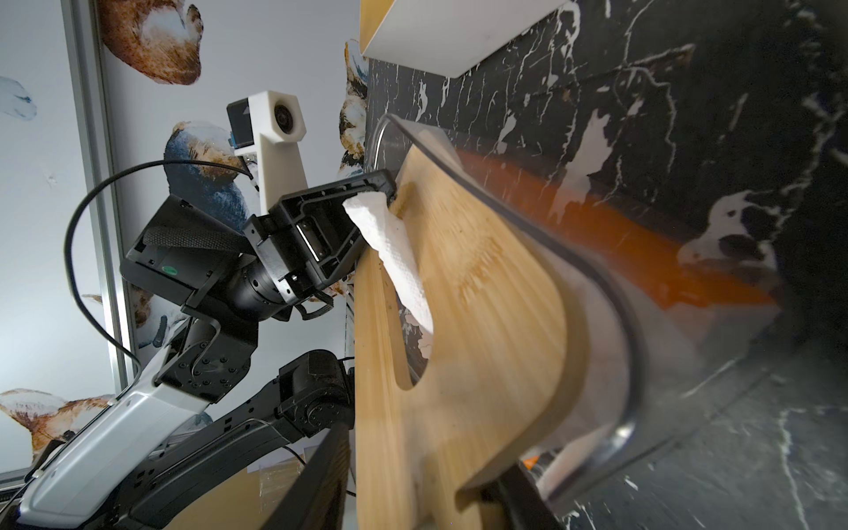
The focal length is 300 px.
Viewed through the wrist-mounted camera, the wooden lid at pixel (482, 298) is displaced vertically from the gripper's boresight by 0.04 m up.
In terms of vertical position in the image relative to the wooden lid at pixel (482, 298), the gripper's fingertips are further down.
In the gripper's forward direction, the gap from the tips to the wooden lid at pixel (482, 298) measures 0.01 m.
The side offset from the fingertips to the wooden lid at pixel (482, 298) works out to 0.02 m right.
